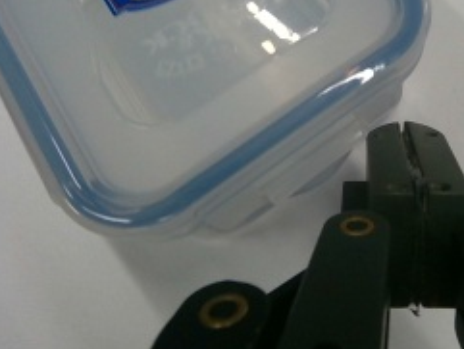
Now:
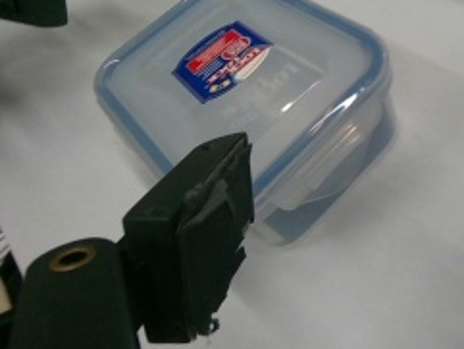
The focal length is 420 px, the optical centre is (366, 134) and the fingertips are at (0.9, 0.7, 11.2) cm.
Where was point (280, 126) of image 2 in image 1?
[241, 94]
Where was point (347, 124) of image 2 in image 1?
[349, 115]
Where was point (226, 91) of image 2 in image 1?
[157, 4]
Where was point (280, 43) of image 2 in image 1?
out of view
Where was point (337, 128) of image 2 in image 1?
[334, 119]
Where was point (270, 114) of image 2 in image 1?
[227, 68]
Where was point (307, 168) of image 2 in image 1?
[273, 176]
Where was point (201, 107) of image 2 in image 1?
[111, 20]
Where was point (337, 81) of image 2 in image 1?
[345, 39]
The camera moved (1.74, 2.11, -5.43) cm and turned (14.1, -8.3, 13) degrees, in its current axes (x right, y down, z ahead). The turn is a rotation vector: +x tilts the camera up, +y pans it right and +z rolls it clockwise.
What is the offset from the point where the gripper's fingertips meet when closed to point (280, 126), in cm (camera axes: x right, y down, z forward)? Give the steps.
Match in image 1: (241, 94)
Lens distortion: small
Without the rotation = (241, 94) rotated by (-14.1, 8.3, -13) degrees = (309, 219)
Parallax in y = 219 - 126 = 93 px
Pixels from centre = 219 - 134 = 85 px
Depth = (focal length * move down - pixels from centre * move ahead) / parallax = (420 * 2.11 - 85 * (-5.43)) / 93 = (886.2 - (-461.55)) / 93 = 1347.75 / 93 = 14.5 cm
Right of the camera = (x - centre x) * depth / focal length = (280 - 366) * 14.5 / 420 = -3.0 cm
Down from the camera = (y - centre y) * depth / focal length = (126 - 134) * 14.5 / 420 = -0.3 cm
Offset = (right, down, depth) - fingertips = (-3.0, -0.3, 14.5) - (0.9, 0.7, 11.2) = (-3.9, -1.0, 3.3) cm
Is that point where the fingertips would close? no
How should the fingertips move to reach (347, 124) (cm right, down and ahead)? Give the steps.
Match in image 1: (349, 115)
Lens distortion: small
Without the rotation = (349, 115) rotated by (-14.1, 8.3, -13) degrees = (418, 216)
Parallax in y = 216 - 124 = 92 px
Pixels from centre = 216 - 134 = 82 px
Depth = (focal length * move down - pixels from centre * move ahead) / parallax = (420 * 2.11 - 82 * (-5.43)) / 92 = (886.2 - (-445.26)) / 92 = 1331.46 / 92 = 14.5 cm
Right of the camera = (x - centre x) * depth / focal length = (347 - 366) * 14.5 / 420 = -0.7 cm
Down from the camera = (y - centre y) * depth / focal length = (124 - 134) * 14.5 / 420 = -0.3 cm
Offset = (right, down, depth) - fingertips = (-0.7, -0.3, 14.5) - (0.9, 0.7, 11.2) = (-1.6, -1.0, 3.3) cm
Is that point where the fingertips would close? no
